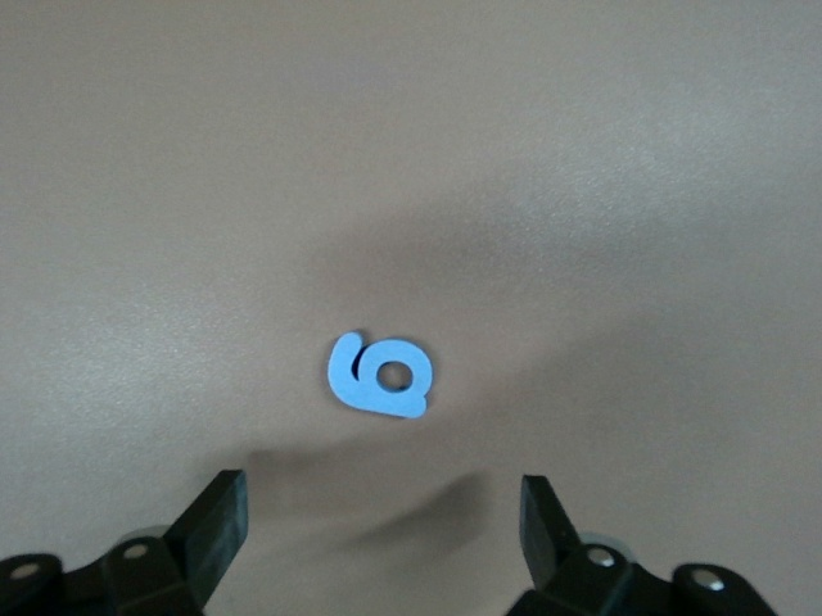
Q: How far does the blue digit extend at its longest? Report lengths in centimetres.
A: Looks like 3.3 cm.
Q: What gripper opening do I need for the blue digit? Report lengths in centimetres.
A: I'd estimate 2.3 cm.
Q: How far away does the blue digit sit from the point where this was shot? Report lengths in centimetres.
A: The blue digit sits about 15.9 cm away.
